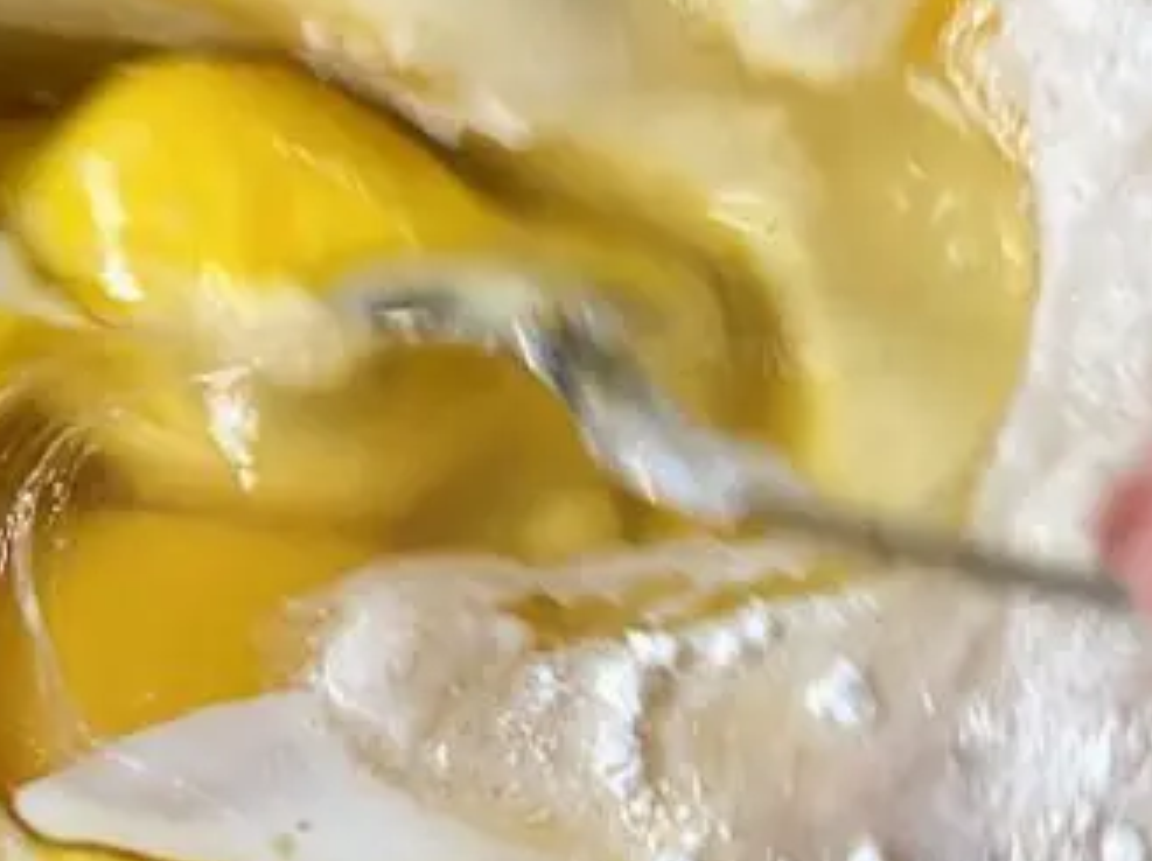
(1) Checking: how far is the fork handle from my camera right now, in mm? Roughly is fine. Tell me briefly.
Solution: The depth of the fork handle is 346 mm.
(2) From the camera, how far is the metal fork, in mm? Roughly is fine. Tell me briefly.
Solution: Seen from the camera, the metal fork lies at a depth of 355 mm.
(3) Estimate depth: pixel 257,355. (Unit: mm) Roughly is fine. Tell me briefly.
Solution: The estimated depth of pixel 257,355 from the camera is 357 mm.
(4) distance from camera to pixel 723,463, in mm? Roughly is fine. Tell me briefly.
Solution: Along the camera's viewing axis, pixel 723,463 is 354 mm out.
